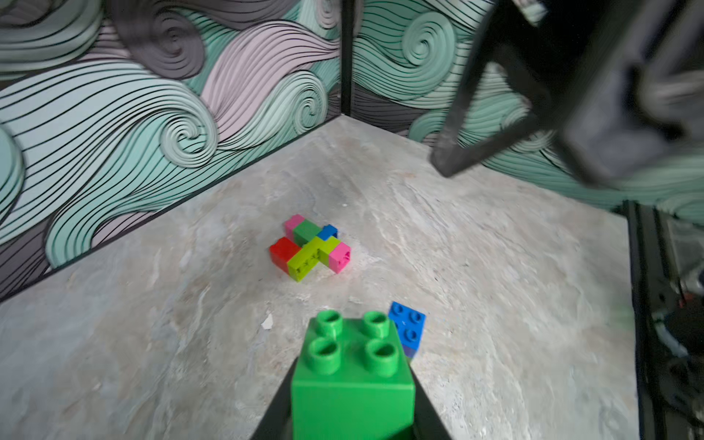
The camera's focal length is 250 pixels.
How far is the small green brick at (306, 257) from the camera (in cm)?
36.5
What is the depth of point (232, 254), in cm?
40.6
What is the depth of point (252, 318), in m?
0.335
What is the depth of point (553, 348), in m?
0.319
